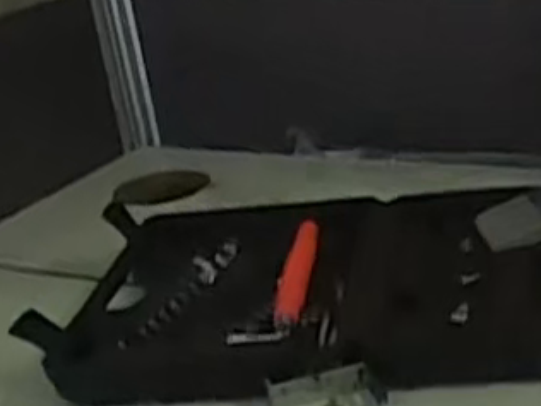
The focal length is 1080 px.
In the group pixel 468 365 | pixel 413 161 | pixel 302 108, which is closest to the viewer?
pixel 468 365

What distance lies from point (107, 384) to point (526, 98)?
22.07 inches

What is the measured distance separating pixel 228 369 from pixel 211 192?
13.98 inches

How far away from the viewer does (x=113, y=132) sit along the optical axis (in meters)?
1.028

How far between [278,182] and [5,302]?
25.2 centimetres

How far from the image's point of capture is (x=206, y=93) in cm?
114.3

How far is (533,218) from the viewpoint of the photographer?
0.655 m

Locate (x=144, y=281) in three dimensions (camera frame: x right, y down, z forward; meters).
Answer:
(-0.082, 0.053, 0.733)

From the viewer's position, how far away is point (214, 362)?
0.571 meters

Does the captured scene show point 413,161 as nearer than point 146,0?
Yes

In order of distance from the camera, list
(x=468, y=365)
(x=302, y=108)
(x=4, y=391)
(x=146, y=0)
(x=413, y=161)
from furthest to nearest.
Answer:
(x=302, y=108) > (x=146, y=0) > (x=413, y=161) > (x=4, y=391) > (x=468, y=365)

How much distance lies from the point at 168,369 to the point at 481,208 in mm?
233

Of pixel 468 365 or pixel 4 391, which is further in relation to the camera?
pixel 4 391

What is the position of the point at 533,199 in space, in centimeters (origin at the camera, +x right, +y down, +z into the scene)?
(16.6, -0.3, 67.2)

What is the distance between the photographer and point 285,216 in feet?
2.436

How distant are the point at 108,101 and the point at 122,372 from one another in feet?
1.593

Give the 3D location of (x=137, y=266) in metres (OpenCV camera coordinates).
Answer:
(-0.087, 0.042, 0.736)

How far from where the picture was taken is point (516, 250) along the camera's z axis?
637 millimetres

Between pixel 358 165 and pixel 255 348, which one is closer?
pixel 255 348

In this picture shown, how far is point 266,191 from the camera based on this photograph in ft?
3.033

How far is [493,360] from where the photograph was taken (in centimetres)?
56.8

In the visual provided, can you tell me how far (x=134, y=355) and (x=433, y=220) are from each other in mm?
216

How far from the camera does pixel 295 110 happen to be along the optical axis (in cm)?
114.4
